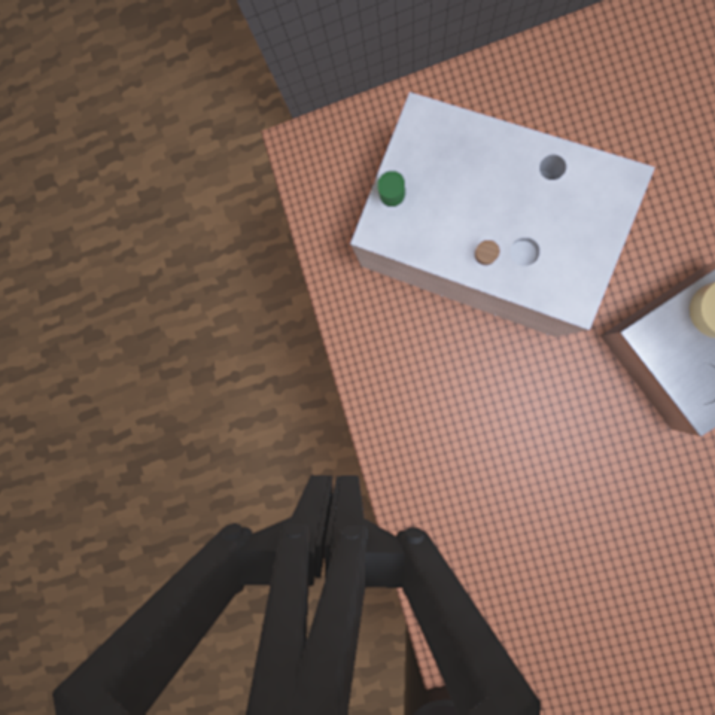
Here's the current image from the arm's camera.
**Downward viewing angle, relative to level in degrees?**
82 deg

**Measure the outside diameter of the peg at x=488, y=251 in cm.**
1.9 centimetres

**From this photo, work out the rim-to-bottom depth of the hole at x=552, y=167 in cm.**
2.8 centimetres

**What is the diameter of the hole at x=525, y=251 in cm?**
2.3 centimetres

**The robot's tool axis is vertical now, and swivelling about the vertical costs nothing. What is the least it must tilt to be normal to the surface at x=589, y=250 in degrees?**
0 deg

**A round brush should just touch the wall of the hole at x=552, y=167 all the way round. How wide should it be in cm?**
2.1 centimetres

